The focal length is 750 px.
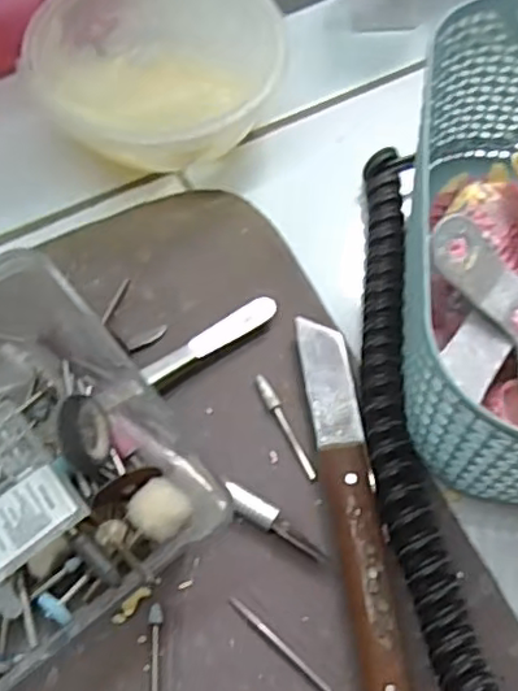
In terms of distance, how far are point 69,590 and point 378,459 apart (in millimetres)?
108

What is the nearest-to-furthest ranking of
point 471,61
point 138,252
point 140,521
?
point 140,521 < point 471,61 < point 138,252

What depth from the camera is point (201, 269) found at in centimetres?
30.3

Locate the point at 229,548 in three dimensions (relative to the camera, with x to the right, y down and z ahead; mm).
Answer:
(-10, 68, 252)

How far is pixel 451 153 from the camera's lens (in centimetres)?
31.5

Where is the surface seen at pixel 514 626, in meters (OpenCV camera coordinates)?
(0.083, 0.091, 0.238)

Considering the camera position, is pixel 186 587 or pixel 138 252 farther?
pixel 138 252

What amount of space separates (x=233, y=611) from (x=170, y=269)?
0.134 metres

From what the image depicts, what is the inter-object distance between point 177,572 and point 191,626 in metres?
0.018

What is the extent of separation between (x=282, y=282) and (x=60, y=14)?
143 mm

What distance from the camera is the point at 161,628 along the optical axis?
9.40 inches

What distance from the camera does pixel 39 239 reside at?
0.307 meters

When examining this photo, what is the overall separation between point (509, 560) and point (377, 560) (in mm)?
51

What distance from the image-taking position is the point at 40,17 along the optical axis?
31.3 cm

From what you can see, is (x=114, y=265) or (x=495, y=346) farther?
(x=114, y=265)

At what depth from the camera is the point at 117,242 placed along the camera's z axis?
30.9 cm

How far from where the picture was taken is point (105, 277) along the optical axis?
300 mm

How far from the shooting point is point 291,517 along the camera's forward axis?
0.255 m

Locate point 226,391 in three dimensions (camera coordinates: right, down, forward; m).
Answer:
(-0.012, 0.017, 0.277)

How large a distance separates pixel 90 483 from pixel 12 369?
5.3 centimetres

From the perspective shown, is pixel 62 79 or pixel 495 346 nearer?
pixel 495 346

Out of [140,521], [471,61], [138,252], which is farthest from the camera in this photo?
[138,252]

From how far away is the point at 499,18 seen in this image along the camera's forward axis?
0.870ft
